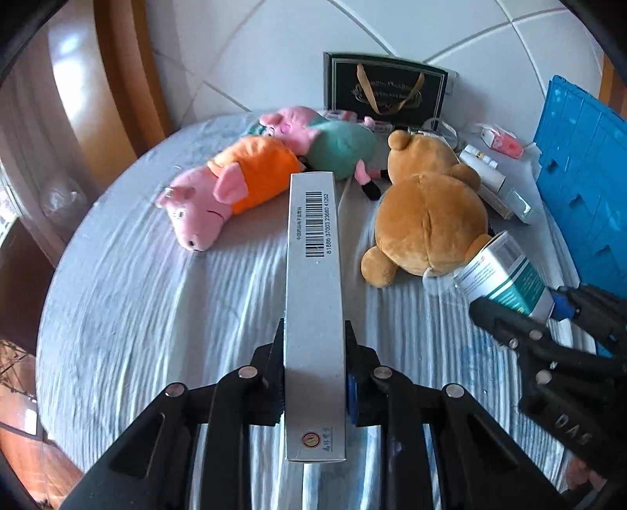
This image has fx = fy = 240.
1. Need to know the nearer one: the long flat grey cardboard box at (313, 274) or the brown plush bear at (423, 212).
The long flat grey cardboard box
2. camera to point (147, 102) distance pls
45.8 centimeters
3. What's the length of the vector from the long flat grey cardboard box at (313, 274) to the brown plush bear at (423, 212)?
14.4 centimeters
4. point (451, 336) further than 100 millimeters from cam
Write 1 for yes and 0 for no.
1
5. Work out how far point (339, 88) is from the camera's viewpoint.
40.5 centimeters
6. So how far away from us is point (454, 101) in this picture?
47.2 centimeters
